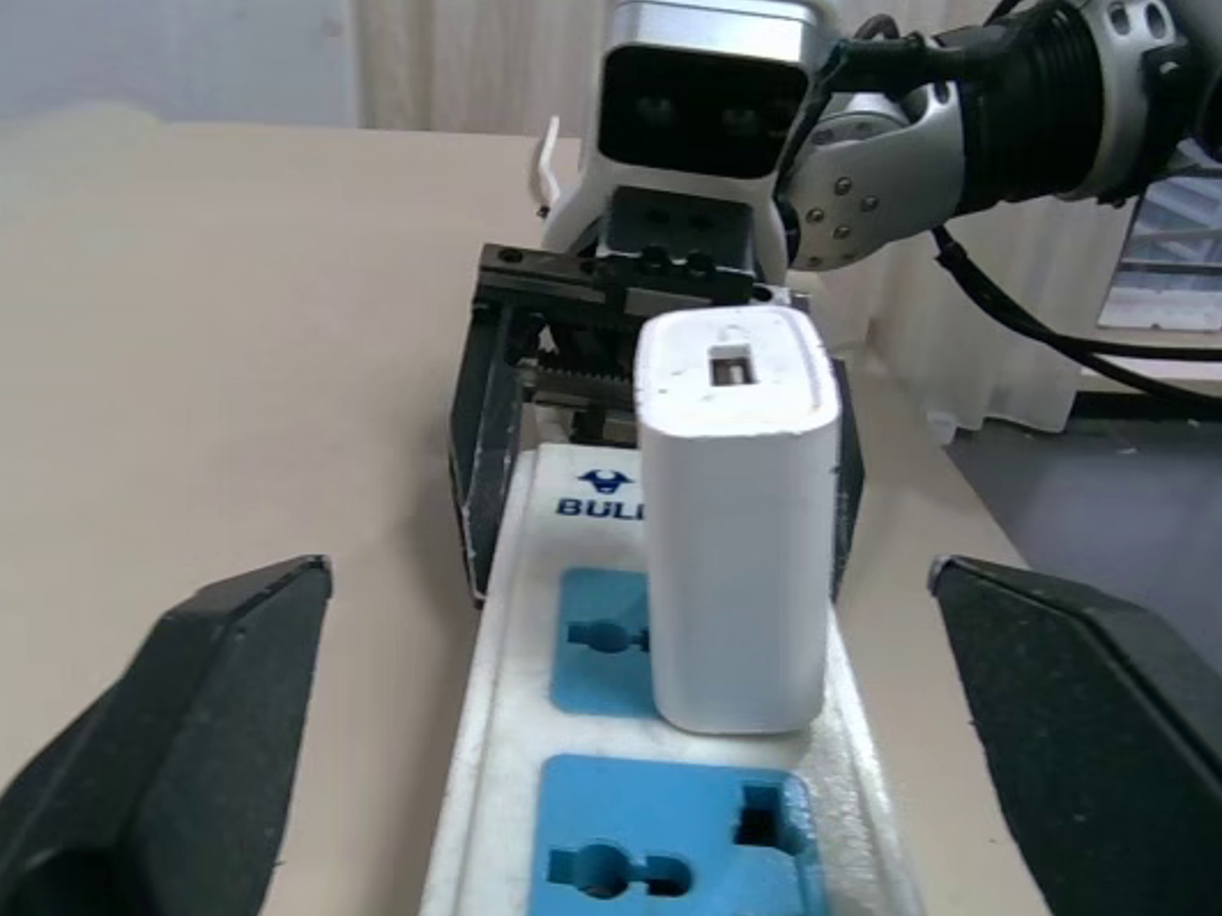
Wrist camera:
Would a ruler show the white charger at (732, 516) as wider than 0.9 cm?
yes
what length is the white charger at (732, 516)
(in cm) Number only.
5.6
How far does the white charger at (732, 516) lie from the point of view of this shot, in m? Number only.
0.102
